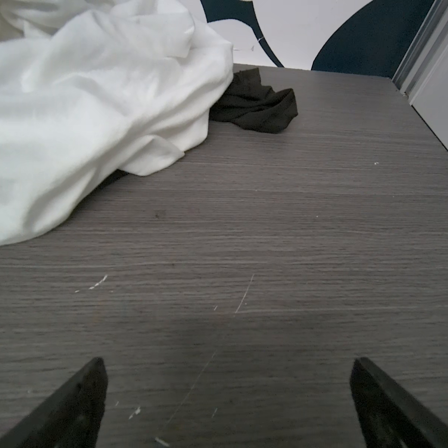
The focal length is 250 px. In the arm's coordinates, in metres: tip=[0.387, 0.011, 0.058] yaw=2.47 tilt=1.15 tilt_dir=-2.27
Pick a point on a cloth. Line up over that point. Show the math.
Cloth: pixel (261, 109)
Spot straight below the gripper: (229, 386)
Offset right in the picture ≈ 0.030 m
Offset up in the picture ≈ 0.222 m
Picture right, in the arm's axes = (cos(yaw), sin(yaw)) = (cos(2.47), sin(2.47)) = (-0.783, 0.622)
Picture up, in the arm's axes = (-sin(yaw), cos(yaw)) = (-0.622, -0.783)
Move = offset right × picture right + offset up × picture up = 0.030 × (-0.783, 0.622) + 0.222 × (-0.622, -0.783) = (-0.162, -0.155) m
New position = tip + move = (0.387, 0.011) + (-0.162, -0.155) = (0.225, -0.144) m
Length of the move = √((-0.162)² + (-0.155)²) = 0.224 m
Already lined up (within 0.02 m)? 0.224 ≥ 0.02, so no
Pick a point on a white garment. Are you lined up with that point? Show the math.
White garment: pixel (42, 94)
Spot straight below the gripper: (229, 386)
Offset right in the picture ≈ -0.111 m
Offset up in the picture ≈ 0.125 m
Picture right, in the arm's axes = (cos(yaw), sin(yaw)) = (cos(2.47), sin(2.47)) = (-0.783, 0.622)
Picture up, in the arm's axes = (-sin(yaw), cos(yaw)) = (-0.622, -0.783)
Move = offset right × picture right + offset up × picture up = -0.111 × (-0.783, 0.622) + 0.125 × (-0.622, -0.783) = (0.009, -0.167) m
New position = tip + move = (0.387, 0.011) + (0.009, -0.167) = (0.396, -0.156) m
Length of the move = √(0.009² + (-0.167)²) = 0.167 m
Lined up (within 0.02 m)? 0.167 ≥ 0.02, so no
